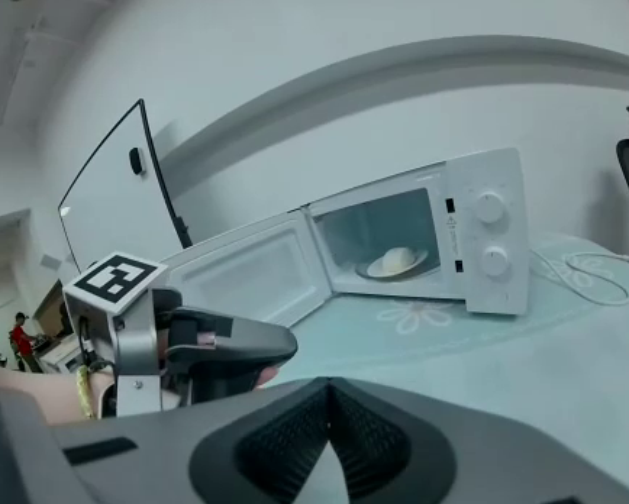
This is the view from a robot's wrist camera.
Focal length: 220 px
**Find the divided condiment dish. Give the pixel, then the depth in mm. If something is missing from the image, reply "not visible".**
not visible

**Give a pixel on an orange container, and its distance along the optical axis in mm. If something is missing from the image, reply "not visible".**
not visible

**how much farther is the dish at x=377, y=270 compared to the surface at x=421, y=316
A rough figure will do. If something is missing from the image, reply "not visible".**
approximately 112 mm

